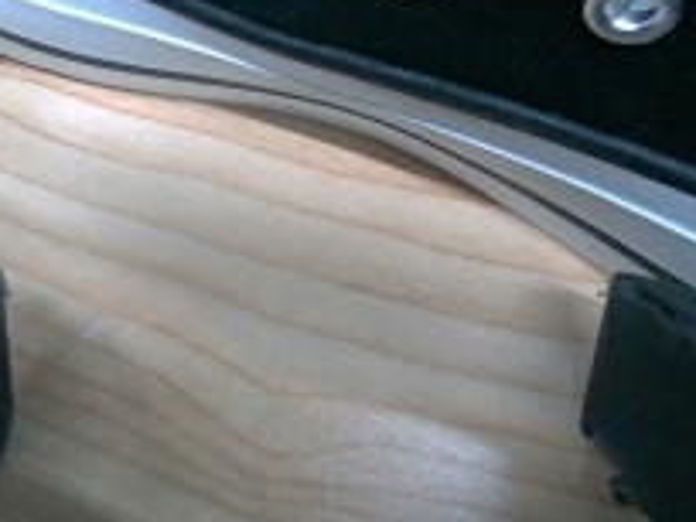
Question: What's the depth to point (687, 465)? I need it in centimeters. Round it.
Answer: About 8 centimeters from the camera.

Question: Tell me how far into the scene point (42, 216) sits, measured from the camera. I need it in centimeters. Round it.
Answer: It's roughly 11 centimeters from the lens.

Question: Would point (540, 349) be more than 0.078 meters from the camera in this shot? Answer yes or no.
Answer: Yes

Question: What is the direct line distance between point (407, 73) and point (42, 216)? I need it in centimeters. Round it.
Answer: About 6 centimeters apart.

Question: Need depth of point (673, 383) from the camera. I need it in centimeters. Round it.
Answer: I'd estimate 8 centimeters.

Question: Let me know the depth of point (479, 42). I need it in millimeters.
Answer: I'd estimate 89 millimeters.

